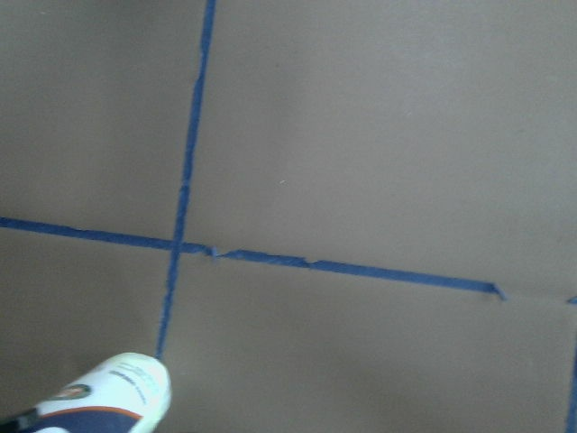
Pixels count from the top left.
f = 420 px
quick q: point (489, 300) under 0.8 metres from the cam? Yes.
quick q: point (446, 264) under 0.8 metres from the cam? Yes.
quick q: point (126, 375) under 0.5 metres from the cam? Yes.
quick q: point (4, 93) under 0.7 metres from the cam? Yes.
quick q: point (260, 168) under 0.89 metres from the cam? Yes.
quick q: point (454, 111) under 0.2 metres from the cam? No.
